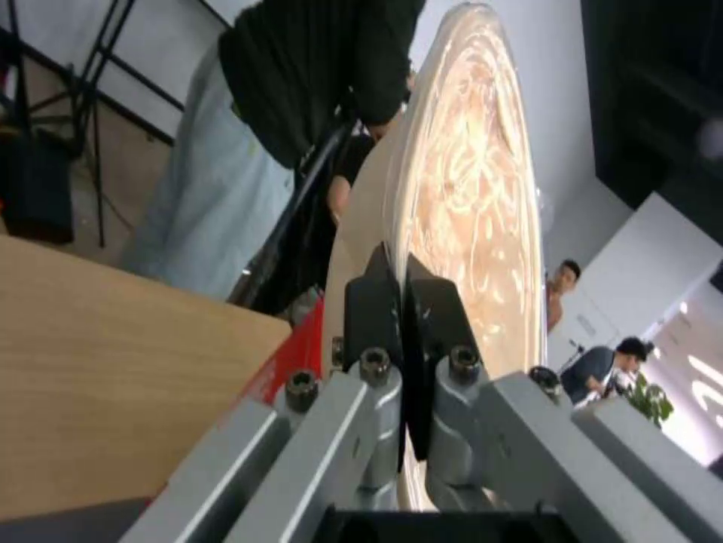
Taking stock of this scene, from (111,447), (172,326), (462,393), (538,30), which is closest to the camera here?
(462,393)

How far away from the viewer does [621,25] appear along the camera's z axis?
3.677 m

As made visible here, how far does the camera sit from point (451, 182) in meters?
0.191

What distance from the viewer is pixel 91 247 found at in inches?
62.27

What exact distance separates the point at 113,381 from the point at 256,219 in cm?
64.7

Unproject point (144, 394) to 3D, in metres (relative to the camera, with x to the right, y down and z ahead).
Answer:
(-0.262, 0.109, 0.443)

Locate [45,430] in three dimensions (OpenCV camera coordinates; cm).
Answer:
(-29.7, 11.0, 34.1)

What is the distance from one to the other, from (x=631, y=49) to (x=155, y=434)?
16.740ft

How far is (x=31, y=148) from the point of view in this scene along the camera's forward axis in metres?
1.484

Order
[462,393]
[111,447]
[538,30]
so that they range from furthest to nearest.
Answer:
[538,30]
[111,447]
[462,393]

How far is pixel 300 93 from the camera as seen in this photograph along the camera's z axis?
937 millimetres

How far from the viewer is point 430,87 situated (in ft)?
0.474

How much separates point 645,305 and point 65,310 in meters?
5.493

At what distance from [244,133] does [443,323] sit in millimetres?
959

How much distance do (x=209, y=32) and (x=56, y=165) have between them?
142.1 cm

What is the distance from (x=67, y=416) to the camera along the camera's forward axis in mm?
362

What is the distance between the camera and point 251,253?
1.074 meters

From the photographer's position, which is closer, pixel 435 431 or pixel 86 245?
pixel 435 431

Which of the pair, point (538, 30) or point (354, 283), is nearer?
point (354, 283)

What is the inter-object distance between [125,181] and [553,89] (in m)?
3.875

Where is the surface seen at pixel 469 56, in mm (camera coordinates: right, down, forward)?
(52, -78, 174)

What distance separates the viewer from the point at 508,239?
0.208 metres

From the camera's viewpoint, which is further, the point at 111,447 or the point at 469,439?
the point at 111,447
